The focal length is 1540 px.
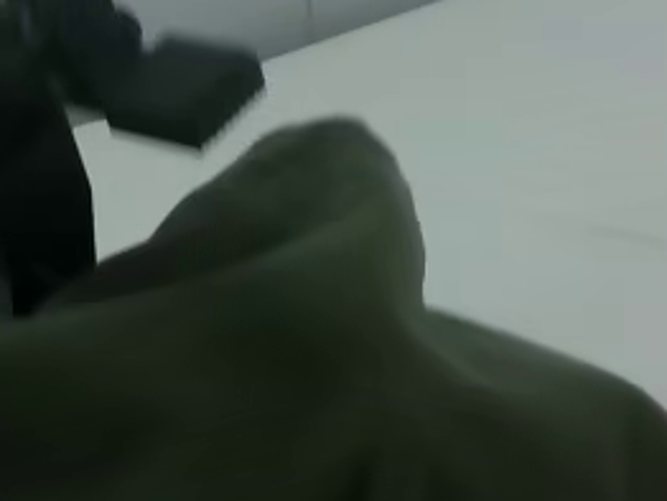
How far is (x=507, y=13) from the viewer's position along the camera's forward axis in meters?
1.07

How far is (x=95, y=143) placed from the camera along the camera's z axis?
3.035 feet

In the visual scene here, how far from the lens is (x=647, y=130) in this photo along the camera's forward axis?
0.78 m

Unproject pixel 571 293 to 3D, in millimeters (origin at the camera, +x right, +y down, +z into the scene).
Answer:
(90, 16, 598)

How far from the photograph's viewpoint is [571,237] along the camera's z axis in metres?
0.65

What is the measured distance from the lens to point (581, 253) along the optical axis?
0.64 meters

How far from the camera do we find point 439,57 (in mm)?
984

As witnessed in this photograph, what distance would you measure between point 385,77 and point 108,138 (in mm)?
176

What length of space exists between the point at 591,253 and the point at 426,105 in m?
0.27

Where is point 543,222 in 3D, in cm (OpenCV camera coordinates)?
(9.0, -1.2, 67.8)

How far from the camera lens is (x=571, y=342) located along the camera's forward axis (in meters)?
0.56

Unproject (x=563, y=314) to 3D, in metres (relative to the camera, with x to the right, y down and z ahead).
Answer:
(0.084, 0.023, 0.581)

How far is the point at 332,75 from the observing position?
98.5 cm

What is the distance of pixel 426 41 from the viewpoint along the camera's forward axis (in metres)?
1.02
